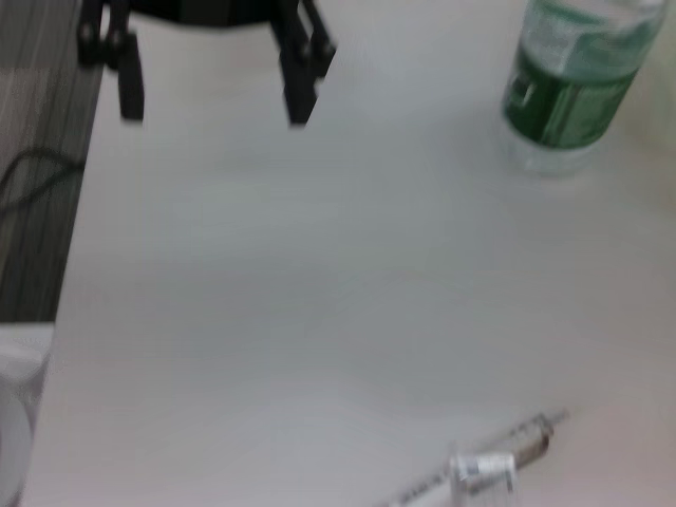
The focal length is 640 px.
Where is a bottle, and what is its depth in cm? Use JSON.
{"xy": [570, 85], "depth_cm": 30.7}
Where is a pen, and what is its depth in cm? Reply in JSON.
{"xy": [530, 440], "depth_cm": 29.0}
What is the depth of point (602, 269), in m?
0.340
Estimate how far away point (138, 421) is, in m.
0.306
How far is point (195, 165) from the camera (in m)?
0.379
